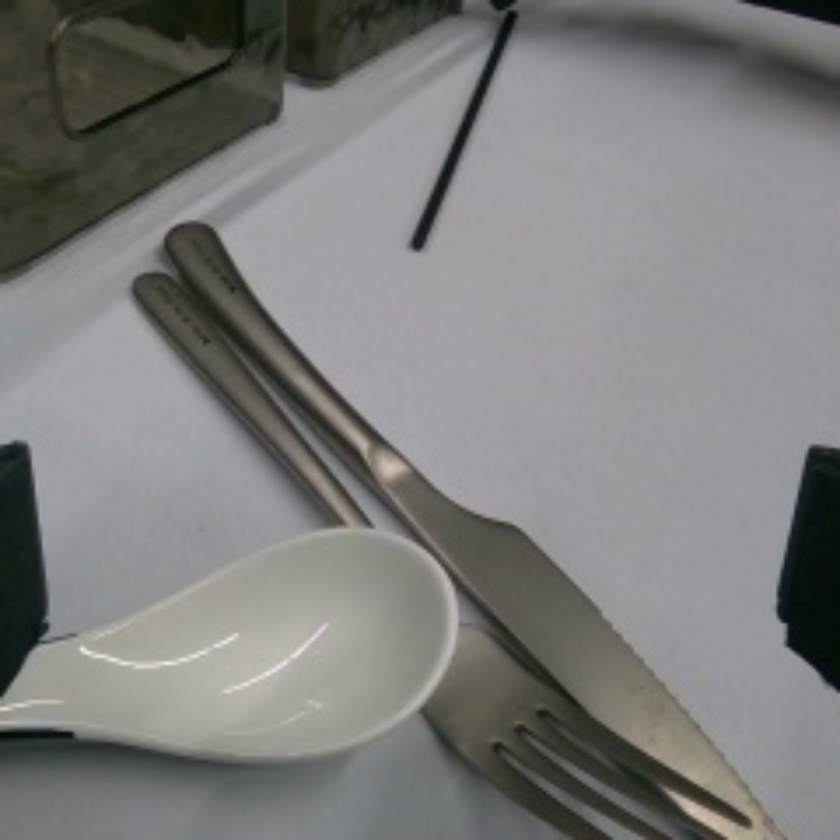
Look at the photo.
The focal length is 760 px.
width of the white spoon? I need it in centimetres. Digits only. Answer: 3.5
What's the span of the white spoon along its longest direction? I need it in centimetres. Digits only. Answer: 7.1
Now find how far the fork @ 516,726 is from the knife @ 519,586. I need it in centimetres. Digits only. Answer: 3.1
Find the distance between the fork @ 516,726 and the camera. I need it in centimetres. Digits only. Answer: 14.2
